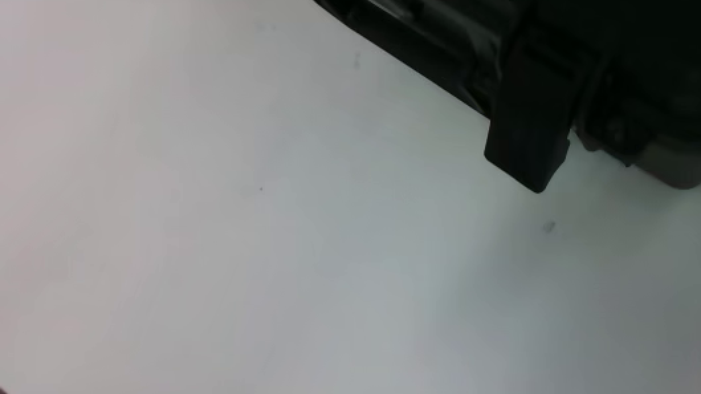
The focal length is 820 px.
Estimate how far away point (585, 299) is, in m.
0.325
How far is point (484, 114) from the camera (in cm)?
33.8
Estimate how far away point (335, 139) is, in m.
0.368
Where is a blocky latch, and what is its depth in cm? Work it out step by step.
Pixel: (529, 118)
Endpoints: (497, 92), (573, 119)
Size in the image = sqrt((573 - 497)**2 + (119 - 92)**2) = 81 px
Actual size ~ 2.4 cm
Depth = focal length * actual size / size in the image = 820 * 2.4 / 81 = 24.3 cm
